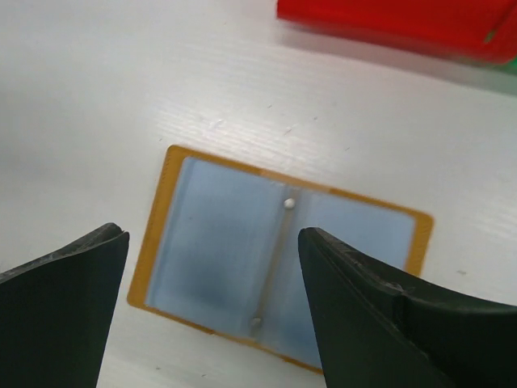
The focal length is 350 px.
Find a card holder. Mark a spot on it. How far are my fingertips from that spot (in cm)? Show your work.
Where the fingertips would meet: at (212, 235), depth ≈ 14.9 cm
Card holder: at (283, 259), depth ≈ 20.3 cm
Ahead = object depth - fingertip depth = 20.3 - 14.9 = 5.4 cm
Right of the fingertips ≈ 4.1 cm
Down from the fingertips ≈ 2.0 cm
Distance = sqrt(ahead^2 + right^2 + down^2) = sqrt(5.4^2 + 4.1^2 + 2.0^2) = 7.1 cm
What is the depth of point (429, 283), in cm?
8.6
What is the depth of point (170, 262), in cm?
21.5
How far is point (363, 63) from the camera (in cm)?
20.6
